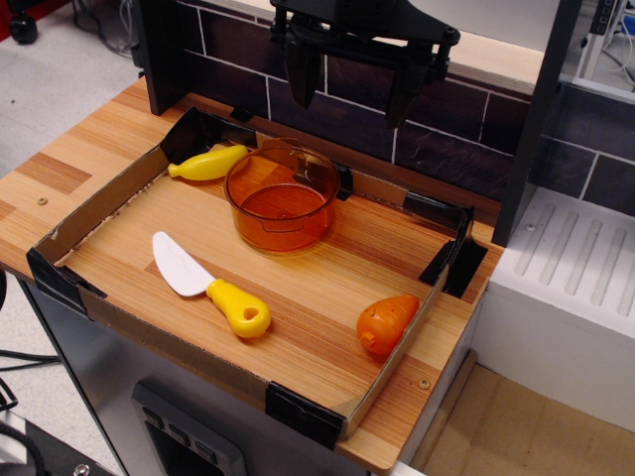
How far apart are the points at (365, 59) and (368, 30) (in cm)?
2.5
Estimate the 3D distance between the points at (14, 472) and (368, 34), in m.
0.265
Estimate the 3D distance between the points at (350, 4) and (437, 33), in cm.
4.9
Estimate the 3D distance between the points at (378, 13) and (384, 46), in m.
0.032
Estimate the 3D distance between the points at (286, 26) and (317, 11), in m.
0.024
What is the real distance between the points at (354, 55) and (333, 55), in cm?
1.2
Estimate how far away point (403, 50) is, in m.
0.336
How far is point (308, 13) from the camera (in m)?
0.320
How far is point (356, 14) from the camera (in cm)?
30.9
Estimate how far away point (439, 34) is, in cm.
31.7
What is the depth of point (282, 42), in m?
0.344
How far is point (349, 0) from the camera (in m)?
0.304
